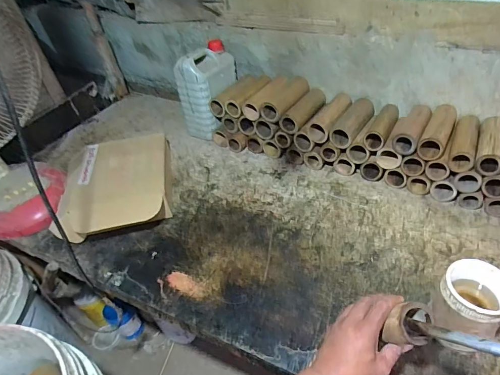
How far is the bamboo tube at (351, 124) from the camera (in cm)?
90.2
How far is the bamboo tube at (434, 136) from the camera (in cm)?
82.4
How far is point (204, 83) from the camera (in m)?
0.982
